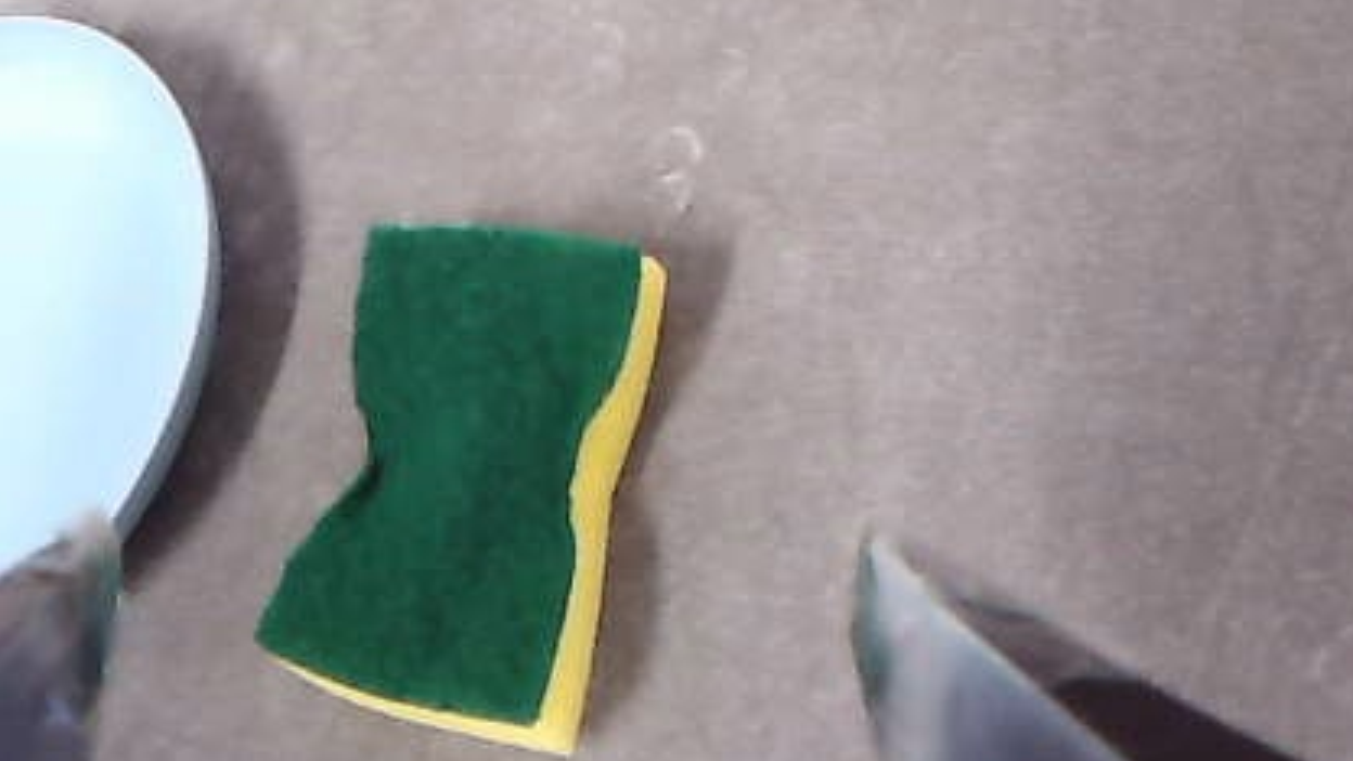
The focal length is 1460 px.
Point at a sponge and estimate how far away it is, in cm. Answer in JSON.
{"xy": [437, 600], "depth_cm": 29.2}
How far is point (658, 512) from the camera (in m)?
0.315
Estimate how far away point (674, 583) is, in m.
0.307
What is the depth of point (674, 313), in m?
0.331
